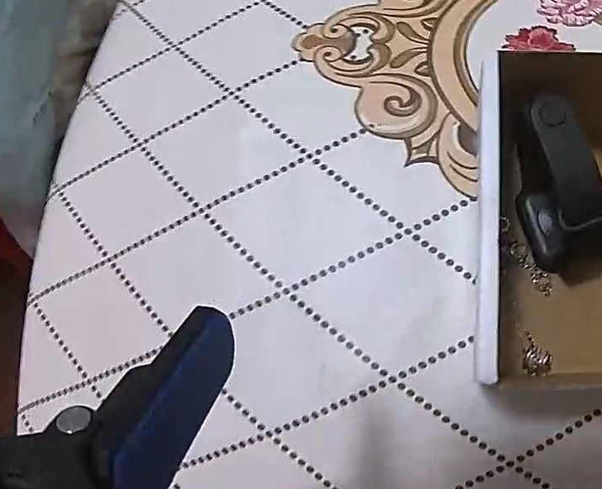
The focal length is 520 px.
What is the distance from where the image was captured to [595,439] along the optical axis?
187mm

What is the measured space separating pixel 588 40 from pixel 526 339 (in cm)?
16.6

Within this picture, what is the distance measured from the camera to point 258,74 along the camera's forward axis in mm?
281

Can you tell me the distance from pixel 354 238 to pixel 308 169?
0.043 meters

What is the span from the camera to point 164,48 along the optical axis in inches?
12.10

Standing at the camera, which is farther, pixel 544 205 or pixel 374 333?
pixel 374 333

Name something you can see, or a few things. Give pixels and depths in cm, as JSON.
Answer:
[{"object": "watch", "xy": [560, 191], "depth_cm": 17.1}]

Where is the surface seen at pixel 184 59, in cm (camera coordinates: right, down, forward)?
(-7.6, -10.9, 30.0)

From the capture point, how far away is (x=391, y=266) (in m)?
0.233

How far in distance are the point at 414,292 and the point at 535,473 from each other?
0.325 feet

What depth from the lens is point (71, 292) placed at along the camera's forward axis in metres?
0.279

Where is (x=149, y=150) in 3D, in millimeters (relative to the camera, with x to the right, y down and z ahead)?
(-89, -50, 288)

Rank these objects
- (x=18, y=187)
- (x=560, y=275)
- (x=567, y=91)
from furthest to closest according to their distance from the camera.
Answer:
(x=18, y=187), (x=560, y=275), (x=567, y=91)

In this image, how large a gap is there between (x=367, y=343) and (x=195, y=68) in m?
0.187

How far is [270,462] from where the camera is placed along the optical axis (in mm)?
226

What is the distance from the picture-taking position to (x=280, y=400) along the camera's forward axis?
23.2cm

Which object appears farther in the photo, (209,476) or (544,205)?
(209,476)

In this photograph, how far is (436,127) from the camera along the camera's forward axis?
244 mm
